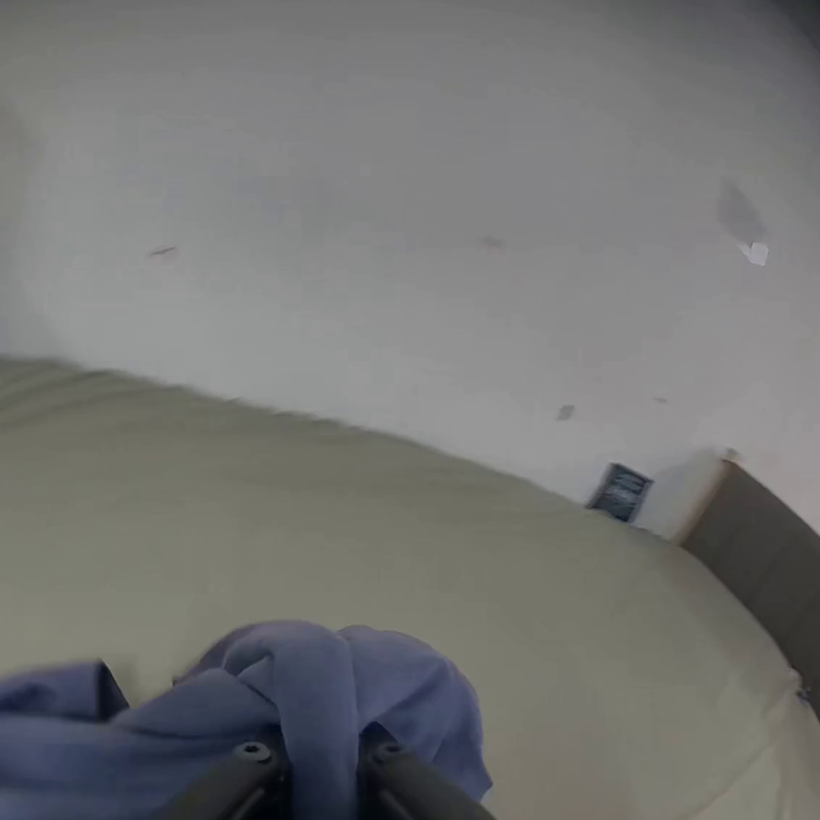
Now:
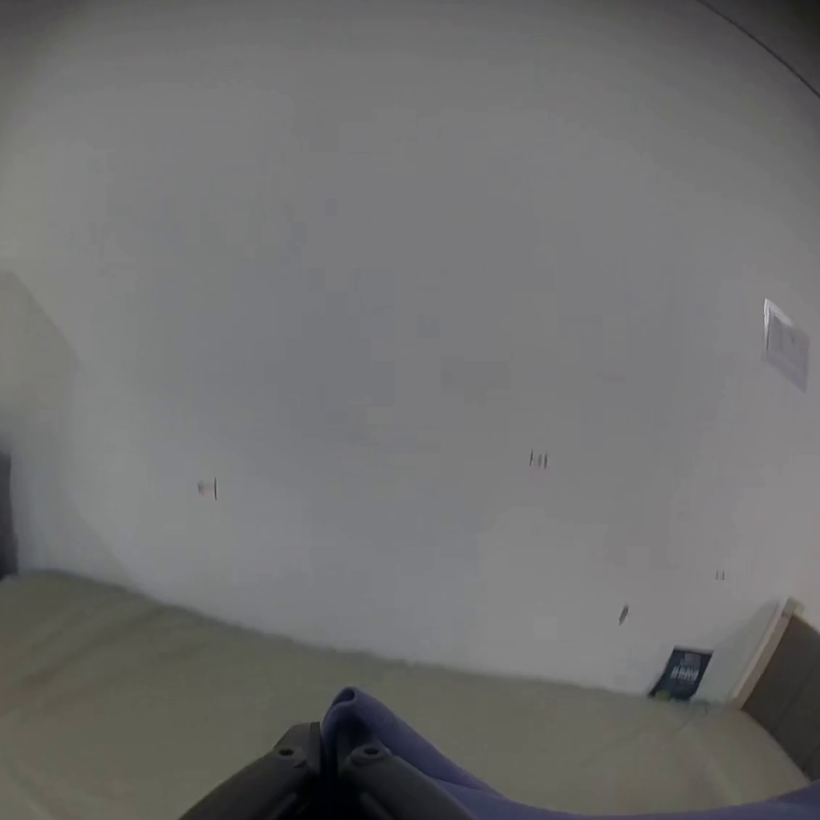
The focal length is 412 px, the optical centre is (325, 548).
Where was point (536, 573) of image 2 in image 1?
[479, 352]
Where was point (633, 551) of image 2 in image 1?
[575, 351]
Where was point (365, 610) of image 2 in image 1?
[308, 373]
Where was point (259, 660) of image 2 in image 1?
[201, 401]
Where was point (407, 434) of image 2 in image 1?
[362, 205]
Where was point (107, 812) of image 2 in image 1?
[31, 491]
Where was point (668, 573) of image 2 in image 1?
[608, 384]
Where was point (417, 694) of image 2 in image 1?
[361, 441]
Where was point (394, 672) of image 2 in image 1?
[336, 425]
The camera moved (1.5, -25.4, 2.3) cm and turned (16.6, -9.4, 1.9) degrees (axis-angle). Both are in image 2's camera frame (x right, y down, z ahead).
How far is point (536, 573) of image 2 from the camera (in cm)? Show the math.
Match in image 1: (479, 352)
Lens distortion: too large to triangulate
Estimated depth ~ 79.2 cm
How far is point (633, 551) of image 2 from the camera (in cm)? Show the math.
Match in image 1: (575, 351)
Lens distortion: too large to triangulate
Estimated depth ~ 74.1 cm
